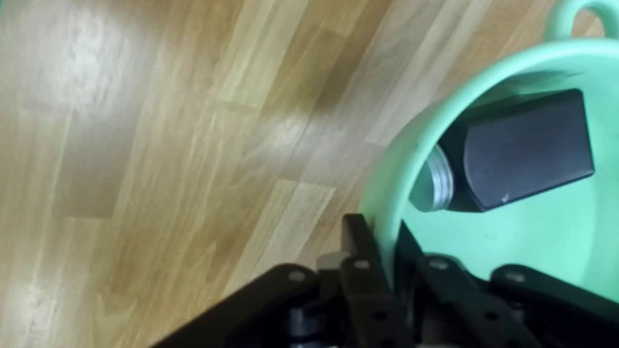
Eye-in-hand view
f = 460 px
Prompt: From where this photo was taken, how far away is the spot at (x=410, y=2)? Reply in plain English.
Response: Depth: 21.8 cm.

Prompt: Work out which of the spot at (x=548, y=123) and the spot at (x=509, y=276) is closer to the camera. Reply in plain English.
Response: That would be the spot at (x=509, y=276).

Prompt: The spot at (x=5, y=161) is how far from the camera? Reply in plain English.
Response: I'd say 19.0 cm.

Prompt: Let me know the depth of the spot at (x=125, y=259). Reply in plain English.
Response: The depth is 24.7 cm.

